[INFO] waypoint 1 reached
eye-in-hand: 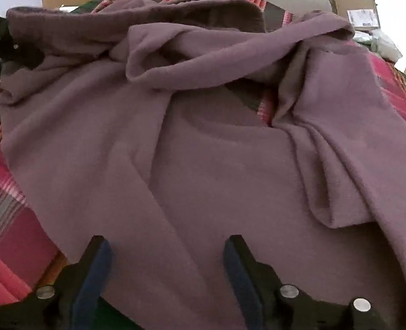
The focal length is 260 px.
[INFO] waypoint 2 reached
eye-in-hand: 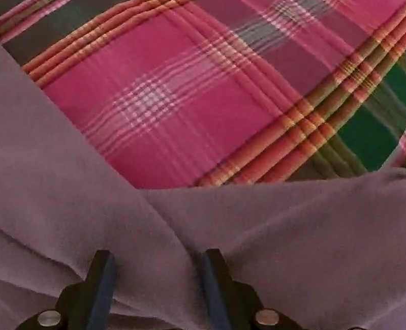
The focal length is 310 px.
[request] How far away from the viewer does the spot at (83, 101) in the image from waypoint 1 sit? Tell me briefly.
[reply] Around 17.9 centimeters.
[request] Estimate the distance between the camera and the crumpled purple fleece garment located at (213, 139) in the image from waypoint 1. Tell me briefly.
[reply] 17.2 centimeters or so.
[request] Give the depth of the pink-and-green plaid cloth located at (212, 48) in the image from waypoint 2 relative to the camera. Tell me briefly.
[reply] Somewhere near 20.1 centimeters.
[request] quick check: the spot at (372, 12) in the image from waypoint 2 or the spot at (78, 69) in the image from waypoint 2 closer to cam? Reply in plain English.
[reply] Looks like the spot at (78, 69) in the image from waypoint 2.
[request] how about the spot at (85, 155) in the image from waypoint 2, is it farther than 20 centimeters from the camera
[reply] No.
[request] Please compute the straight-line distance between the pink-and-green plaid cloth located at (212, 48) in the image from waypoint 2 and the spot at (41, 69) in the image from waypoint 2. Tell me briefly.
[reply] ~11.7 centimeters
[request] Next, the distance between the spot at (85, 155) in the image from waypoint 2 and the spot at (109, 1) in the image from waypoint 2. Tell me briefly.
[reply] roughly 13.9 centimeters
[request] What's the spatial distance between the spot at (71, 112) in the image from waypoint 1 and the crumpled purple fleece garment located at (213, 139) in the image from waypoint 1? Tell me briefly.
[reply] Around 10.5 centimeters.
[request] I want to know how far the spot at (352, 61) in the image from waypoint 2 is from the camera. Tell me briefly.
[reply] 21.2 centimeters.
